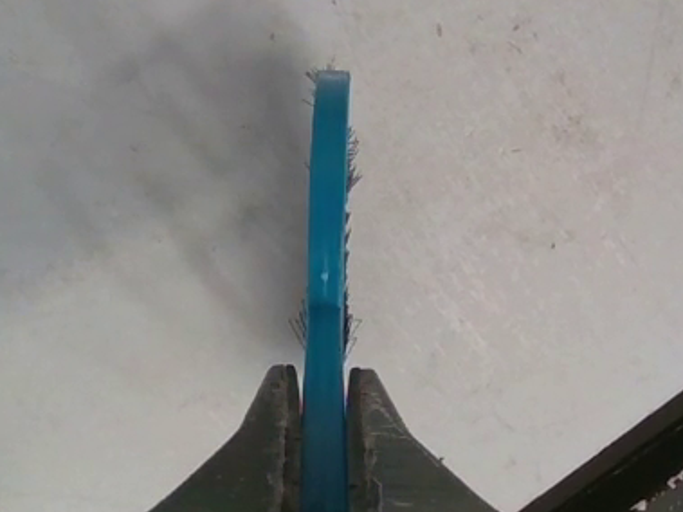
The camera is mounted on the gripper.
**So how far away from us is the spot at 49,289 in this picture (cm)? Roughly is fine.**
~24 cm.

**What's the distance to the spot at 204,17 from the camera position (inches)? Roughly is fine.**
~9 in.

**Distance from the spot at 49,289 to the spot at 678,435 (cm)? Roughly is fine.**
~23 cm.

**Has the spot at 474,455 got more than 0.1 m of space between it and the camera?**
Yes.

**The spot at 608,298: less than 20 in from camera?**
Yes.

